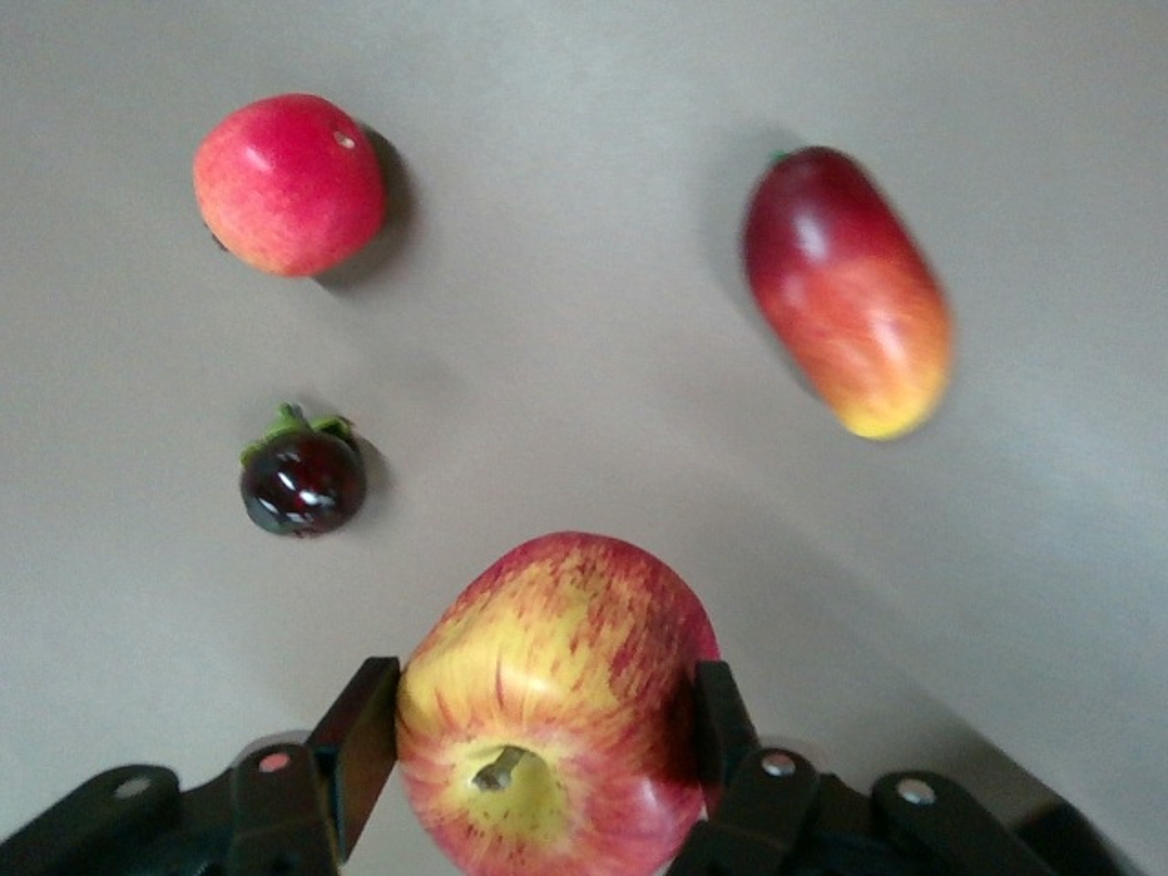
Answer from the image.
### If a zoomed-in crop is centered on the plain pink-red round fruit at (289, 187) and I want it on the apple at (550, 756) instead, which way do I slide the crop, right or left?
Right.

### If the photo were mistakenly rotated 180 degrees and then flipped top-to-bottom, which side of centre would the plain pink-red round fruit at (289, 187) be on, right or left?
Right.

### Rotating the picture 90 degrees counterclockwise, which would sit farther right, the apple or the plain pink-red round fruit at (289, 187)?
The apple.

